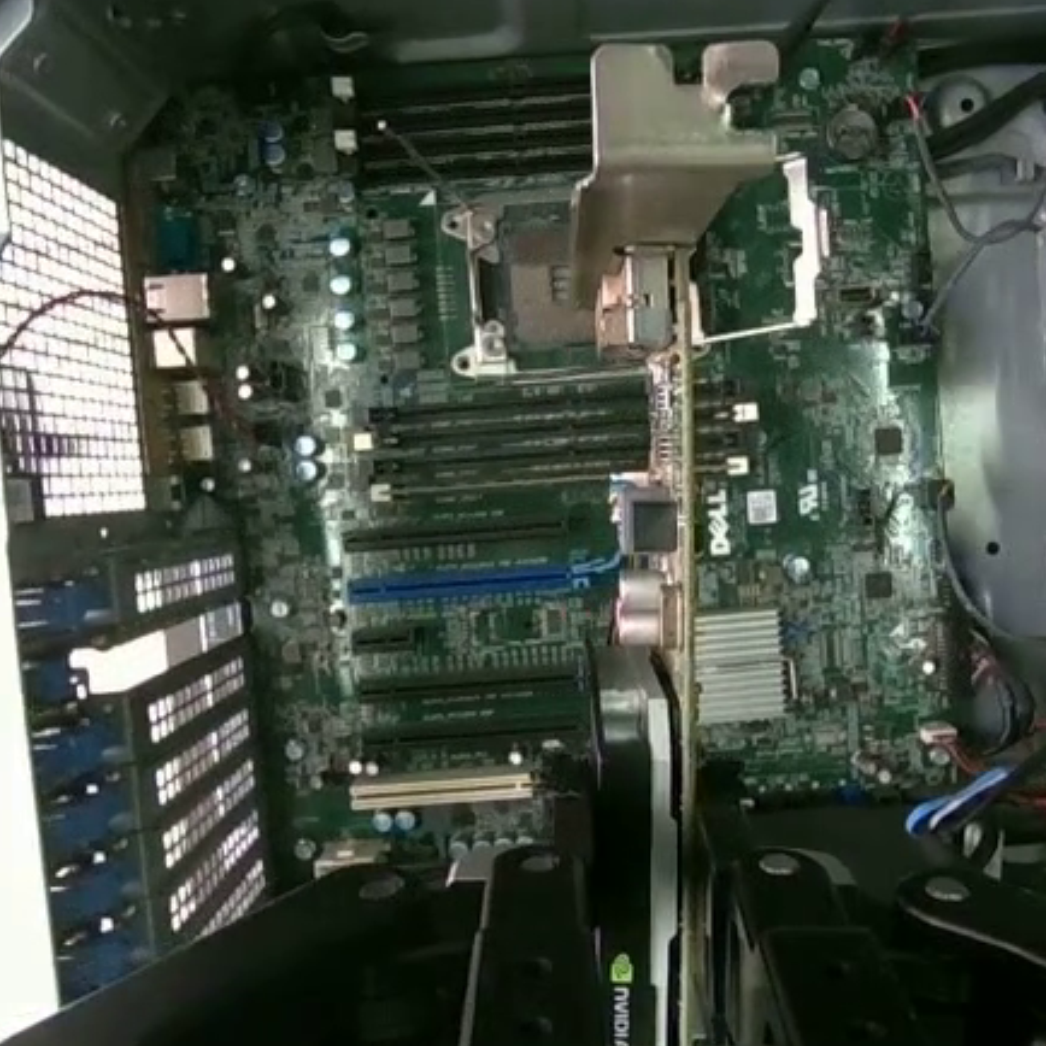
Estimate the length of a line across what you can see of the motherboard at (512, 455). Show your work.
Physical size ≈ 30.1 cm
Endpoints: (182, 482), (936, 422)
Size in pixels = √((936 - 182)² + (482 - 422)²) = 756 px
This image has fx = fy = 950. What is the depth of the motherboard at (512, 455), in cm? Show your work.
Distance = focal length × physical size / size in pixels = 950 × 30.1 / 756 = 37.8 cm
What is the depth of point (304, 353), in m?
0.379
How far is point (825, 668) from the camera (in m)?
0.387
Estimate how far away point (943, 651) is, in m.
0.387
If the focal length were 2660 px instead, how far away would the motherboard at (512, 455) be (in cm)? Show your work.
Distance = focal length × physical size / size in pixels = 2660 × 30.1 / 756 = 105.9 cm
